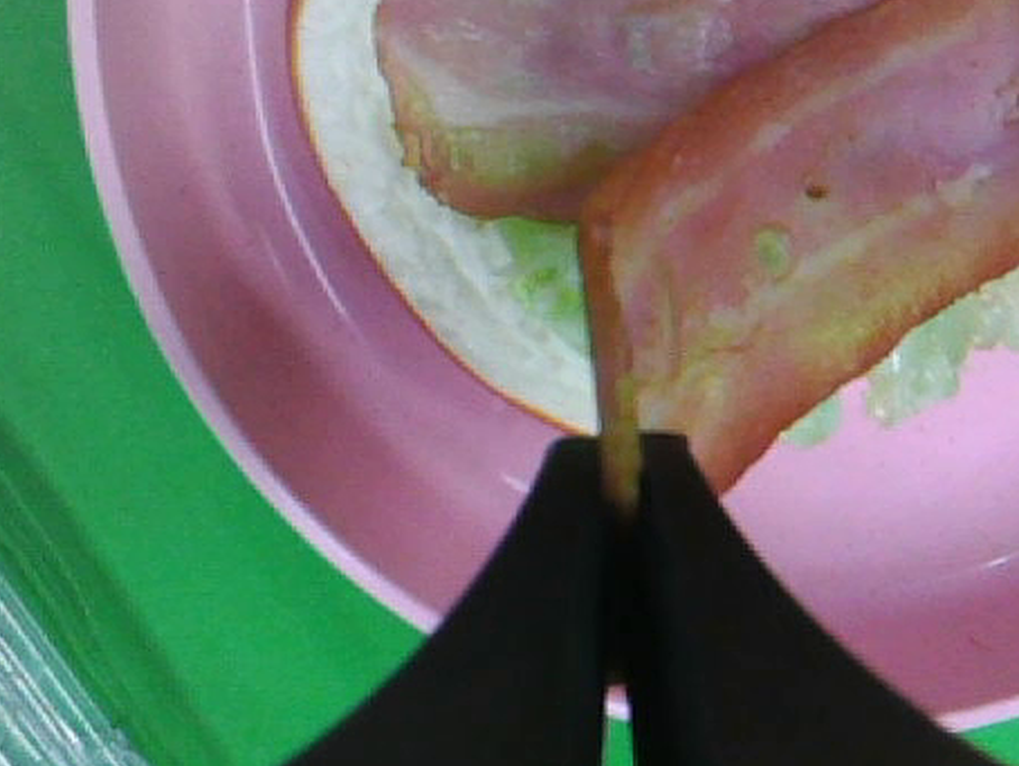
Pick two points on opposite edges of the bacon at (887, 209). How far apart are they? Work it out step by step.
Real size ≈ 3.9 cm
Edge pixels: (781, 53), (950, 302)
Size in the image = √((950 - 781)² + (302 - 53)²) = 301 px
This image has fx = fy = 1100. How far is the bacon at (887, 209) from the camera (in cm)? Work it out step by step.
Distance = focal length × real size / size in the image = 1100 × 3.9 / 301 = 14.3 cm
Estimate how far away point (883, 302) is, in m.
0.14
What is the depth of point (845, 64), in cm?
14.2
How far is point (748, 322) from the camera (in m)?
0.14
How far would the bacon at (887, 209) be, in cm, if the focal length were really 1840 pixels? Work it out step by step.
Distance = focal length × real size / size in the image = 1840 × 3.9 / 301 = 23.8 cm
